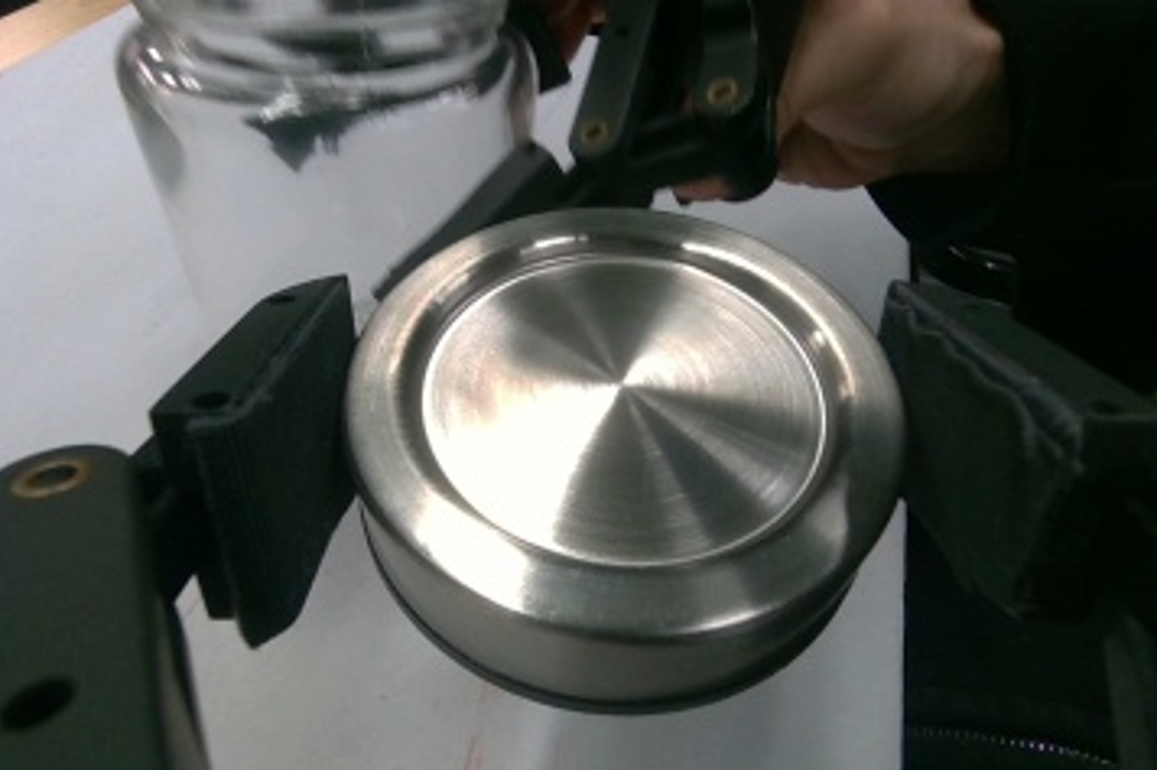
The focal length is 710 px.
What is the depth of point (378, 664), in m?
0.196
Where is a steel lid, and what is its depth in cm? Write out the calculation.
Pixel: (622, 472)
Endpoints: (355, 456), (898, 456)
Size in the image = 898 - 355 = 543 px
Physical size ~ 6.7 cm
Depth = focal length * physical size / size in the image = 710 * 6.7 / 543 = 8.8 cm
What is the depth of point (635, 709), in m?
0.085
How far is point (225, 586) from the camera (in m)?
0.077
